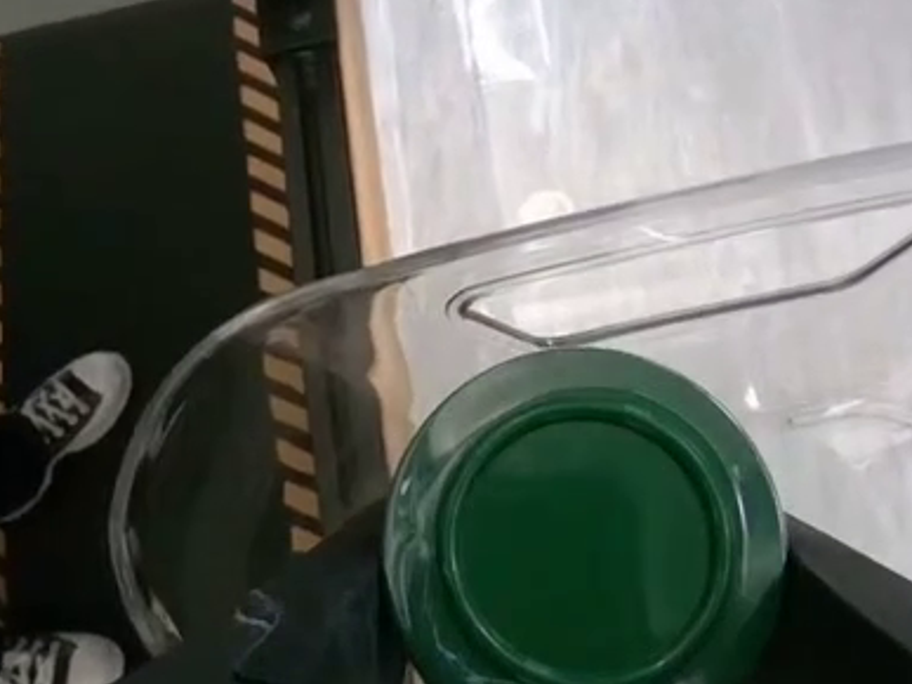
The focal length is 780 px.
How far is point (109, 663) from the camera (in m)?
1.009
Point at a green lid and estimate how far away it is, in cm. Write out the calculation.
Pixel: (587, 524)
Edge pixels: (387, 554), (783, 554)
Span in the image = 783 - 387 = 396 px
True span ~ 4.4 cm
Depth = focal length * true span / span in the image = 780 * 4.4 / 396 = 8.7 cm
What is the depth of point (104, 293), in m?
1.153
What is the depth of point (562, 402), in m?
0.088
